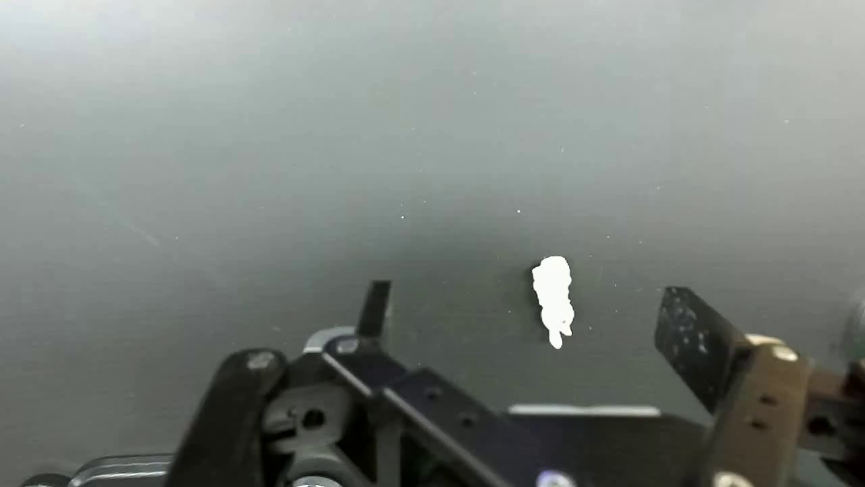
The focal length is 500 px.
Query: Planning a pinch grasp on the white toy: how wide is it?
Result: 3.6 centimetres
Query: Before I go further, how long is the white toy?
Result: 10.2 centimetres
